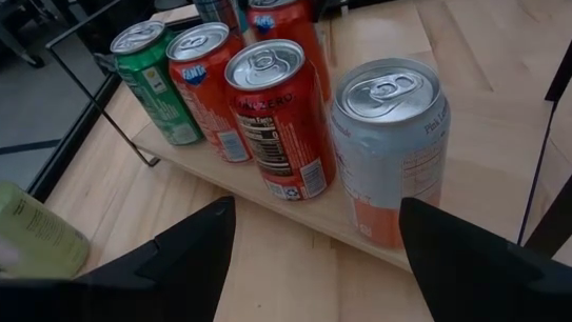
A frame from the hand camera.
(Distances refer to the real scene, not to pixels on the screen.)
range the spot at pixel x=8, y=169 to the spot at pixel x=298, y=85	2460 mm
the spot at pixel x=229, y=42 depth value	271 mm
depth margin the spot at pixel x=298, y=85 over the spot at pixel x=177, y=269	153 mm
the spot at pixel x=48, y=239 z-depth	333 mm
viewer distance to the spot at pixel x=191, y=199	393 mm
